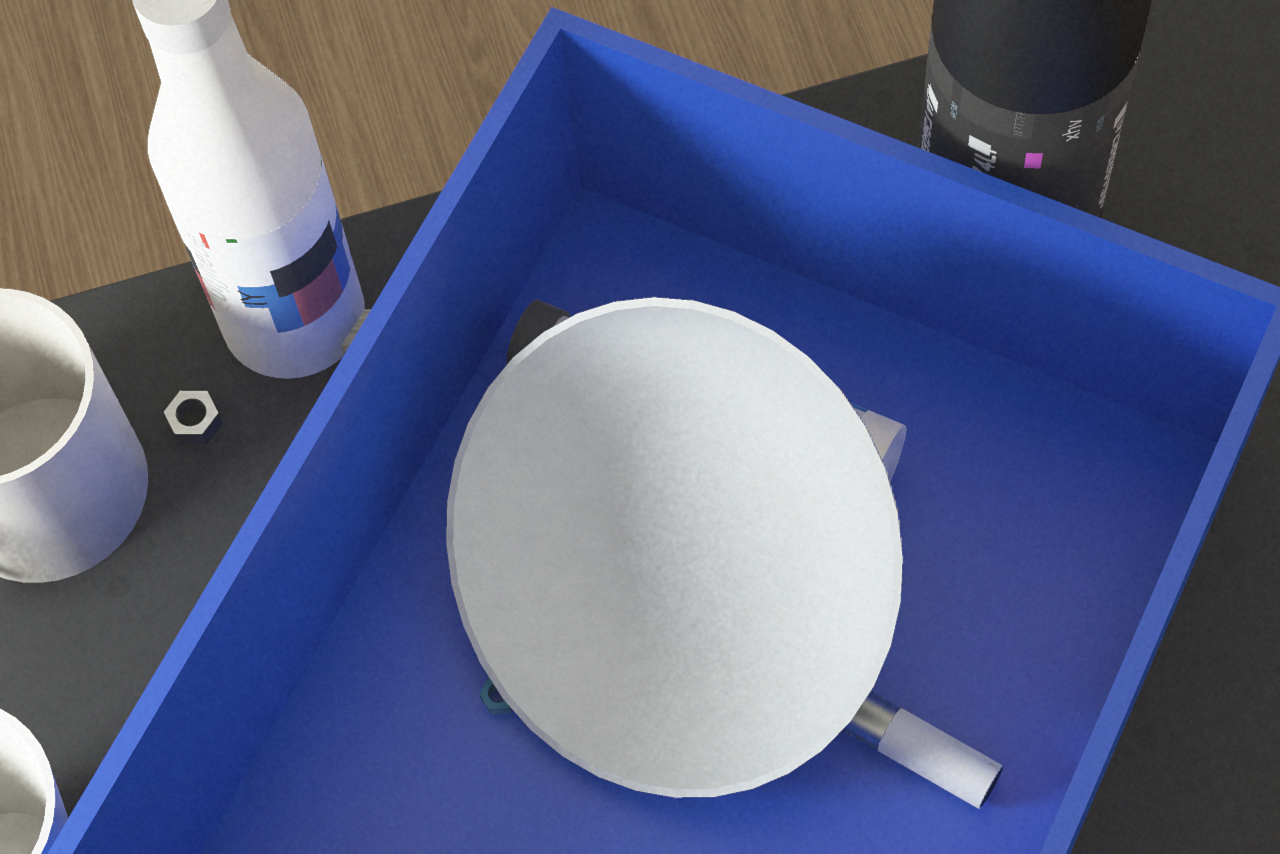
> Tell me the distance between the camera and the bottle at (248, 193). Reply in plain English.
The camera sees the bottle at (248, 193) at a depth of 91.5 centimetres.
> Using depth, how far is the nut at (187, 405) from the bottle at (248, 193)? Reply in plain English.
From the nut at (187, 405) to the bottle at (248, 193) it is 14.7 centimetres.
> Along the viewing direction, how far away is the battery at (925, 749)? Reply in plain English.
The battery at (925, 749) is at a depth of 94.1 centimetres.
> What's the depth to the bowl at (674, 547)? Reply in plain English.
From the lens, the bowl at (674, 547) is about 97.0 centimetres away.
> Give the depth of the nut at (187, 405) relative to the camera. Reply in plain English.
The depth of the nut at (187, 405) is 103.4 centimetres.
